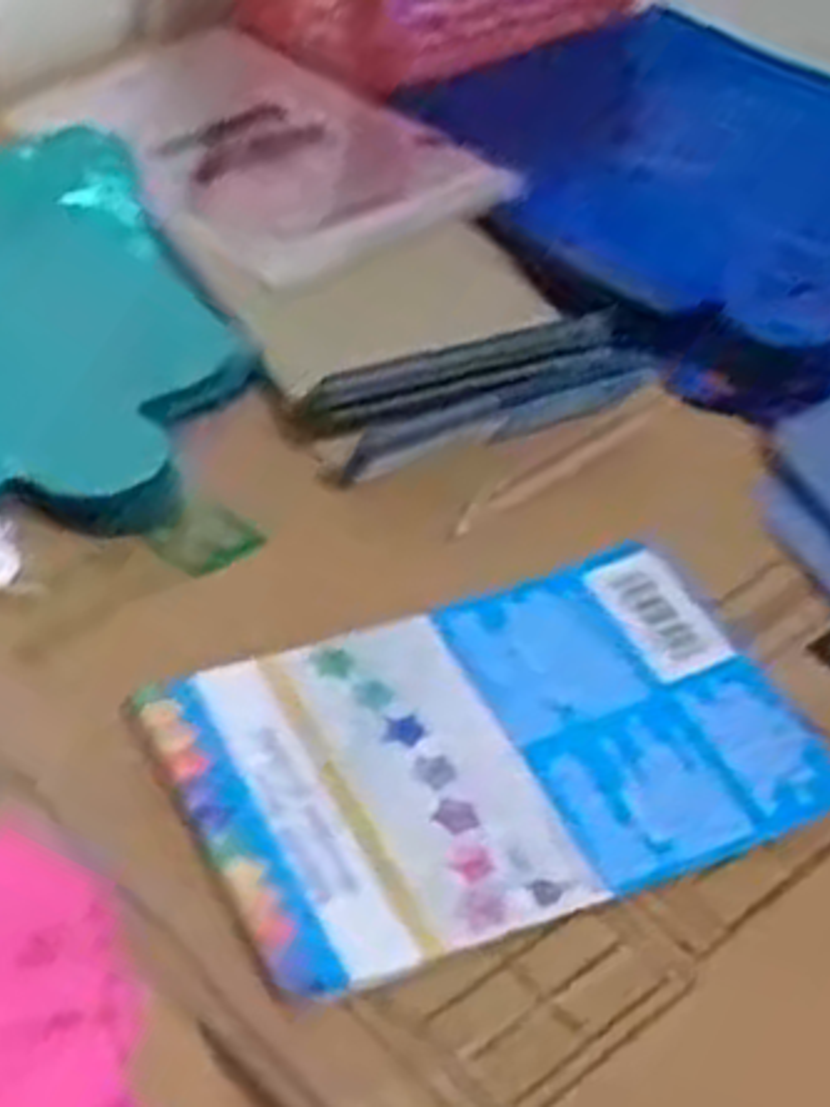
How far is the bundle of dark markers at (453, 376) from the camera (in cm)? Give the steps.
Endpoints: (287, 419), (614, 330)
Physical size ≈ 12.1 cm
Apparent size = √((614 - 287)² + (419 - 330)²) = 339 px
Focal length ≈ 1950 px
Depth = focal length × physical size / apparent size = 1950 × 12.1 / 339 = 69.6 cm
